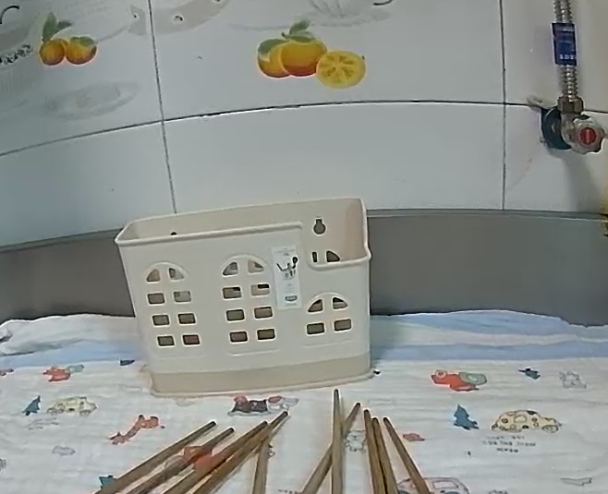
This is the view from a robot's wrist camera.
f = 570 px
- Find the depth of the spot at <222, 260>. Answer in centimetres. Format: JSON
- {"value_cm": 42.7}
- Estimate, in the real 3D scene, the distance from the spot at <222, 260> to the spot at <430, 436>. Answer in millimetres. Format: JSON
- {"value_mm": 201}
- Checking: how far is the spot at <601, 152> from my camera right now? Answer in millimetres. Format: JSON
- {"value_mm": 525}
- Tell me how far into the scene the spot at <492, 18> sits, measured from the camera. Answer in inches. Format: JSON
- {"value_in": 19.6}
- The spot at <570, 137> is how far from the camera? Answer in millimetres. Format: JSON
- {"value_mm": 463}
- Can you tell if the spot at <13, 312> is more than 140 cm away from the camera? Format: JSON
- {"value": false}
